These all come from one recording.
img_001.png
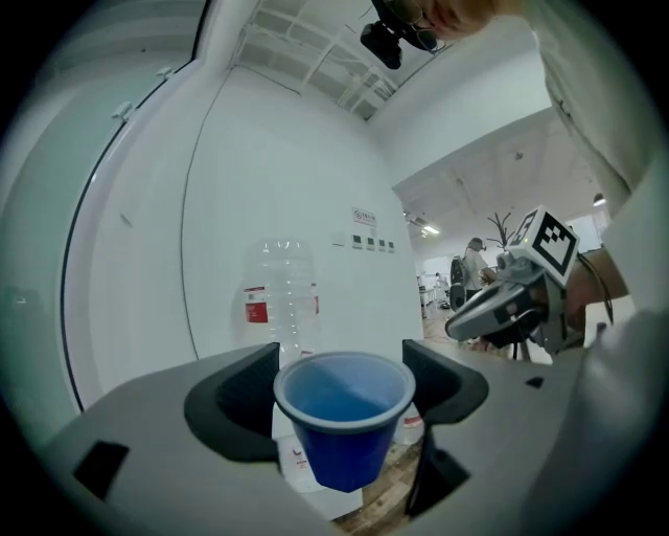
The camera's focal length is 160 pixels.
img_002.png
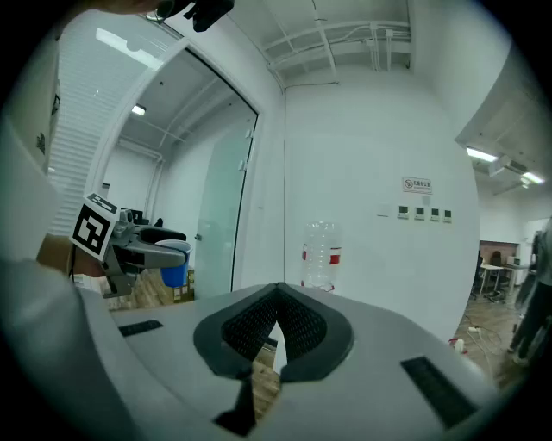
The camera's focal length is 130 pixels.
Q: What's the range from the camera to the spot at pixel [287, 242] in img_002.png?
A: 107.5 cm.
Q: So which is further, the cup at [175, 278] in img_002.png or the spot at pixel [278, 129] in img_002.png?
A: The spot at pixel [278, 129] in img_002.png.
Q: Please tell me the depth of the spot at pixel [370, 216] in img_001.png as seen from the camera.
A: 115.4 cm.
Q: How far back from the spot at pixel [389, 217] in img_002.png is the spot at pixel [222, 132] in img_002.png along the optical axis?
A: 101.2 cm.
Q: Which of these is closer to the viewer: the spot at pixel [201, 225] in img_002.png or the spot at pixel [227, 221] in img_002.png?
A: The spot at pixel [227, 221] in img_002.png.
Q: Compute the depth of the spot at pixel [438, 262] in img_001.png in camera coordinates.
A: 538.9 cm.
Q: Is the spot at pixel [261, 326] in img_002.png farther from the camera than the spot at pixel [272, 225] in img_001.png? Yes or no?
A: No.
